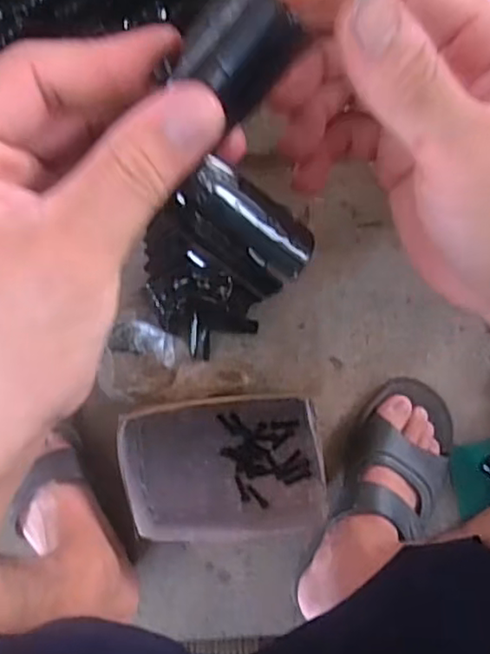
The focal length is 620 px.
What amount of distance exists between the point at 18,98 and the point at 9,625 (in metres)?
0.39

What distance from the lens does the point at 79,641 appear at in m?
0.39

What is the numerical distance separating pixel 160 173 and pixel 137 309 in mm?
521

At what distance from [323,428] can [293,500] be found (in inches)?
3.42

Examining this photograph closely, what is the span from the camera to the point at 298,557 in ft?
2.29

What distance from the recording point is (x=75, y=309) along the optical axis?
0.624 feet

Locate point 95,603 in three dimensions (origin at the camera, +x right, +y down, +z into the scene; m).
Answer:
(-0.137, 0.253, 0.555)

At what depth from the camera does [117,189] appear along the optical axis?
0.19 metres

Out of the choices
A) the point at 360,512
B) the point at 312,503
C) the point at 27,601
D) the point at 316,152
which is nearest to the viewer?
the point at 316,152

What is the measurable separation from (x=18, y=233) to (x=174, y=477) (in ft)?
1.82

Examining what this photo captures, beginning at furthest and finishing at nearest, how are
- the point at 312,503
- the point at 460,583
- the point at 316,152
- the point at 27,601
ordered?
the point at 312,503
the point at 27,601
the point at 460,583
the point at 316,152

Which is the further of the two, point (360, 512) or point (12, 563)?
point (360, 512)

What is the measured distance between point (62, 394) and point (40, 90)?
9.6 centimetres

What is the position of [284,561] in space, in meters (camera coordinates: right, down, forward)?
(0.044, 0.266, 0.699)

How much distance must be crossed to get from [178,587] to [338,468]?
0.23 meters

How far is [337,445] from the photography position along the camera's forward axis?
70.5cm

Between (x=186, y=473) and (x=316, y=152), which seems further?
(x=186, y=473)

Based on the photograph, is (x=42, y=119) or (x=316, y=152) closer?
(x=42, y=119)

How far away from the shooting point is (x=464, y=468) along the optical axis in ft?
2.28

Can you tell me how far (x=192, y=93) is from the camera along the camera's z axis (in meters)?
0.19

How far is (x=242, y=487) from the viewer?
70.3 cm

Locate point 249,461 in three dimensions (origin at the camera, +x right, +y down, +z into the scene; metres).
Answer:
(0.005, 0.154, 0.704)

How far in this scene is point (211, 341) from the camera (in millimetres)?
715
